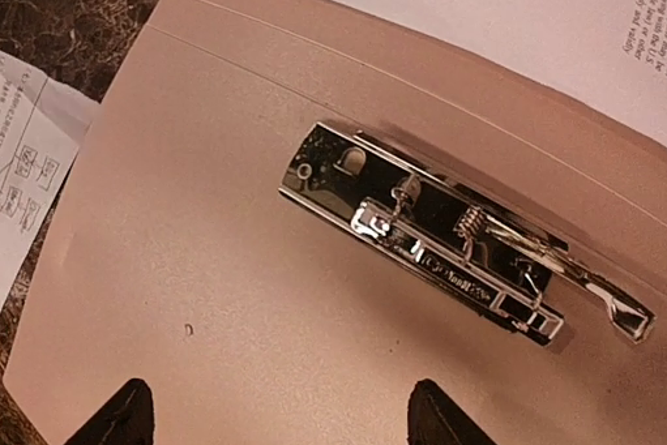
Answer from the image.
**Question:** What's the remaining forward stroke to the metal clip?
**Answer:** 5.3 cm.

**Question:** wrist cam: the metal clip above or below the jaws' center line, how far
**Answer:** Up: 1.4 cm.

**Question:** Camera view: the metal clip left or right of the gripper?
**Answer:** Right.

